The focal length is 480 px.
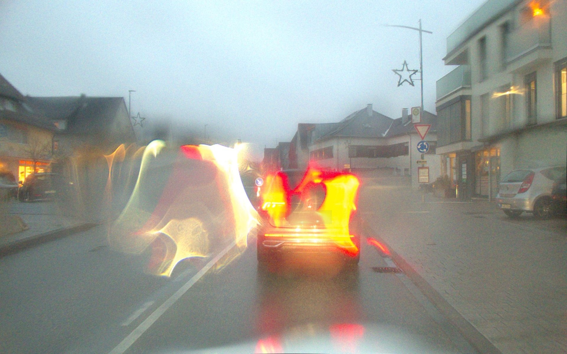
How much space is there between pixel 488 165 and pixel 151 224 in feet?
53.8

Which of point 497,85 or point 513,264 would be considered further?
point 497,85

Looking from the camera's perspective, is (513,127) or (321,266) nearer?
(321,266)

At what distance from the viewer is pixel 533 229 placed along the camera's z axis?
37.4 feet

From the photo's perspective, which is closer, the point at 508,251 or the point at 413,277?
the point at 413,277

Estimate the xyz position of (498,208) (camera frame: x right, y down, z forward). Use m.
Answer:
(6.28, 0.97, 14.20)

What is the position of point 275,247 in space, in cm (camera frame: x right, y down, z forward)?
(-20, 113, 764)

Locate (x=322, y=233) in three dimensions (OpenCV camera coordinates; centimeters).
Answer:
(55, 90, 757)

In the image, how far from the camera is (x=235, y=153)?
25.6 metres

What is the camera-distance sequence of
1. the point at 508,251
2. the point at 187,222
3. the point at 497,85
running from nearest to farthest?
the point at 508,251 → the point at 187,222 → the point at 497,85

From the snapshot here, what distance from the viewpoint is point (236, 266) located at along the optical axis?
802 centimetres

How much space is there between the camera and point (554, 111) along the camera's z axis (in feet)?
67.0

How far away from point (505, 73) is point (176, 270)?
2260 centimetres

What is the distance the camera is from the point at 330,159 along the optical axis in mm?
71611

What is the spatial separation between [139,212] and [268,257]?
38.9 ft

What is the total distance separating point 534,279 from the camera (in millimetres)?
6694

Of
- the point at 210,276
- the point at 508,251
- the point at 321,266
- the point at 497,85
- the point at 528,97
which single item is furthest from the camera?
the point at 497,85

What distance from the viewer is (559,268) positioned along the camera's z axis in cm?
720

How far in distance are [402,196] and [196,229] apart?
12756 mm

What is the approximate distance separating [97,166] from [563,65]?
2306 inches

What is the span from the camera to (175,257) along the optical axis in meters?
8.86

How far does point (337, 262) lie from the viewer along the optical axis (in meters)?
7.55

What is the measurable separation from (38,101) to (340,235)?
2602 cm
